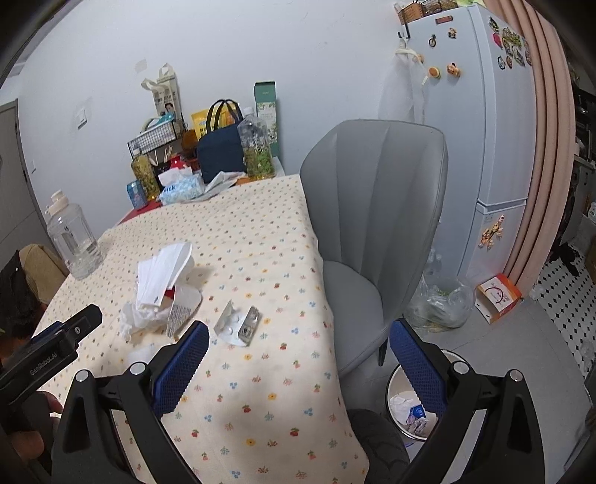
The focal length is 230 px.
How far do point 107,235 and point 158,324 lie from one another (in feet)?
2.040

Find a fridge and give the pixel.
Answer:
(495,112)

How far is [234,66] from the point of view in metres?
0.741

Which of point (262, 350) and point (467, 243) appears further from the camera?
point (467, 243)

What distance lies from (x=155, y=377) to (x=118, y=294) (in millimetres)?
375

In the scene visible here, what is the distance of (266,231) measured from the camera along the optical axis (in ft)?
1.320

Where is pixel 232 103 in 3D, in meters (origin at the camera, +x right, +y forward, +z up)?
(-0.250, 0.706, 0.580)

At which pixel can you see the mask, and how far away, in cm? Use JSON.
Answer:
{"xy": [164, 276], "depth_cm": 24.7}

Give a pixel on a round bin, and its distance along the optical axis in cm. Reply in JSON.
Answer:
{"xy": [395, 380], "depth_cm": 47.4}

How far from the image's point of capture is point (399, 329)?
9.8 cm

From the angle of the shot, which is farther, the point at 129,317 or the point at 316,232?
the point at 316,232

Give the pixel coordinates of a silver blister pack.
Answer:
[238, 324]

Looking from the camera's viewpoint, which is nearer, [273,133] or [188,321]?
[188,321]

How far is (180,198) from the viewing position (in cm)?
61.6

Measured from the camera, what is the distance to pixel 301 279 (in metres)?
0.291

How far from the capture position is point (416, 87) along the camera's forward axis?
0.756 m

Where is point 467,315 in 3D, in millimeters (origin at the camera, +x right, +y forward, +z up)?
(740, 771, -263)

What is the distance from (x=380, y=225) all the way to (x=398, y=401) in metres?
0.546

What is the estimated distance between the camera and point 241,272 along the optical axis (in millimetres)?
317

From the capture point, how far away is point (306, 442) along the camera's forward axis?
5.30 inches

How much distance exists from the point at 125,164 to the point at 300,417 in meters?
1.323

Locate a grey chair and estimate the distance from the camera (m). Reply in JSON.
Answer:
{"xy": [373, 209], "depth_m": 0.602}
